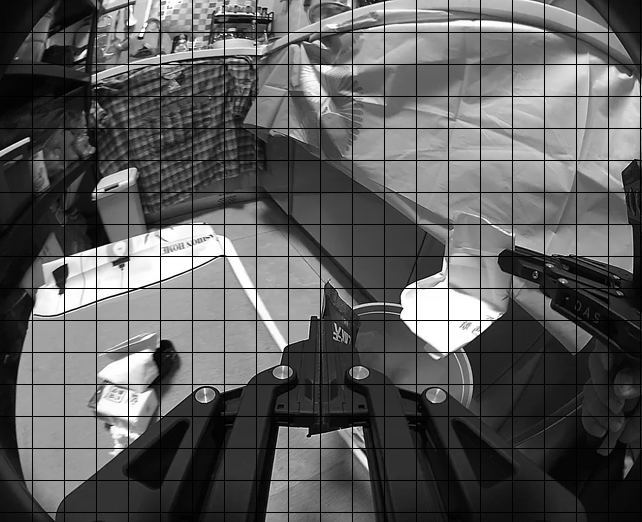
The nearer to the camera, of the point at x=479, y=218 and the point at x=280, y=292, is the point at x=479, y=218.
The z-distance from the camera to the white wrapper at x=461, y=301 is 20.5 centimeters.
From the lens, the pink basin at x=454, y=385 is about 31.2 centimeters away.
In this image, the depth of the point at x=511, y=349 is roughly 32.0 centimeters.
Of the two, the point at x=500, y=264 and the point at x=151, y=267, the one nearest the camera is the point at x=500, y=264.
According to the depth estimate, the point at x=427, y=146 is 34.0 centimeters from the camera.
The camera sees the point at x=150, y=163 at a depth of 82.7 centimeters.
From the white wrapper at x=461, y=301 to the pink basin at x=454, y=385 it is 20.4 centimeters.
